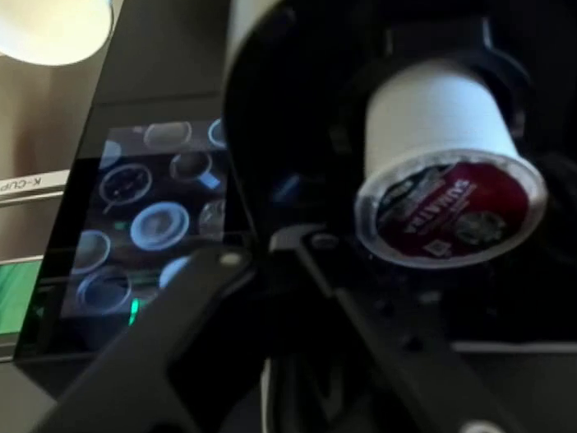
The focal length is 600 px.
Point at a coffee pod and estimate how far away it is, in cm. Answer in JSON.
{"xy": [451, 197], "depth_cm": 14.2}
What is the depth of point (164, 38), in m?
0.306
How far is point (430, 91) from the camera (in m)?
0.146
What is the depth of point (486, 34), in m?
0.150
